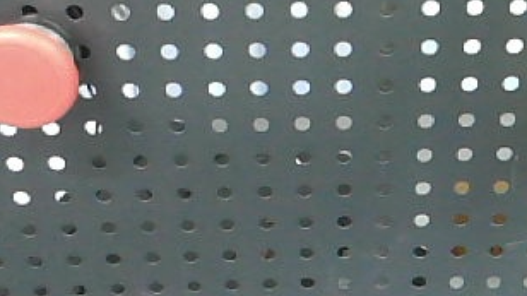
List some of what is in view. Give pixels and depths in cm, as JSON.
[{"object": "black perforated pegboard panel", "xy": [190, 98], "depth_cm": 31.6}]
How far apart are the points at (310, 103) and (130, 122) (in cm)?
6.8
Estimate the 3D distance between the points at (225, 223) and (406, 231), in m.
0.074
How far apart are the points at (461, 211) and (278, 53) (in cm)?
10.1
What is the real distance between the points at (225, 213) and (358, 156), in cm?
6.0
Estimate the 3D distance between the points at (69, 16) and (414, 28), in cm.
12.3
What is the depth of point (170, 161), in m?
0.326
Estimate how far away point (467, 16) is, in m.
0.303
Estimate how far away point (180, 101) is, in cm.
31.6
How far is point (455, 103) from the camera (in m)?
0.320
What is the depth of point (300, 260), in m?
0.352
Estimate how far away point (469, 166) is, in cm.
33.4
